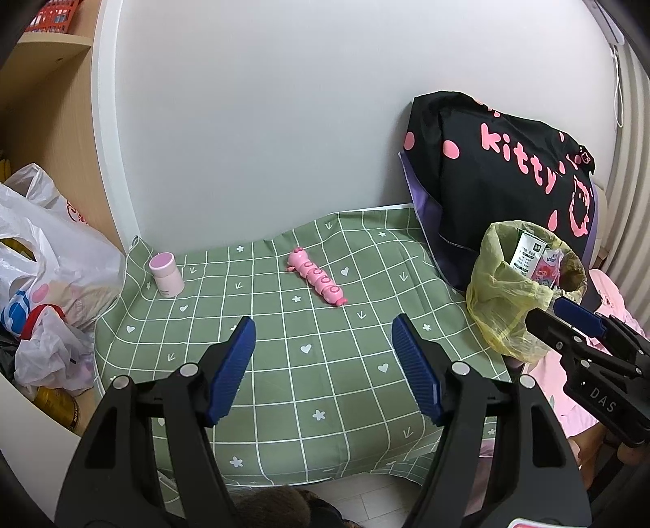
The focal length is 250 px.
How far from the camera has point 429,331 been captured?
35.1 cm

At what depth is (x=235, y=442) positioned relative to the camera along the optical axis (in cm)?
20.9

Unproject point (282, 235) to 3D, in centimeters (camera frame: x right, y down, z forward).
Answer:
(-7.9, -5.0, 49.9)

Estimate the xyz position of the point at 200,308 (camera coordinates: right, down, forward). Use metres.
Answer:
(-0.200, 0.079, 0.372)

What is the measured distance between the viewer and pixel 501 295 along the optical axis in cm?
29.2

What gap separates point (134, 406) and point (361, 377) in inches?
11.14

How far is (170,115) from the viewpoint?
320 mm

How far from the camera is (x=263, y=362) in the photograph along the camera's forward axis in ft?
1.00

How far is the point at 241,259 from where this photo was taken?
48.1 cm

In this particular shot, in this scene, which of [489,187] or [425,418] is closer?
[425,418]

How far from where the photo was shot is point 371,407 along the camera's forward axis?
0.26 m

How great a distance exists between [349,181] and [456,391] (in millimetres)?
458

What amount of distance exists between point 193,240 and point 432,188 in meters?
0.48

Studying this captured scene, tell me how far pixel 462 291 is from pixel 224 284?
44.3 centimetres

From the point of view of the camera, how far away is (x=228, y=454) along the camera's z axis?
19.6cm

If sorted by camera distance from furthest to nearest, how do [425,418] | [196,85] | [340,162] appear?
1. [340,162]
2. [196,85]
3. [425,418]

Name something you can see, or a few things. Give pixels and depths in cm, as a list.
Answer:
- pink caterpillar toy [319, 280]: 41.0 cm
- small pink-lidded bottle [166, 274]: 36.6 cm

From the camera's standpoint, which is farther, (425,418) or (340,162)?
(340,162)
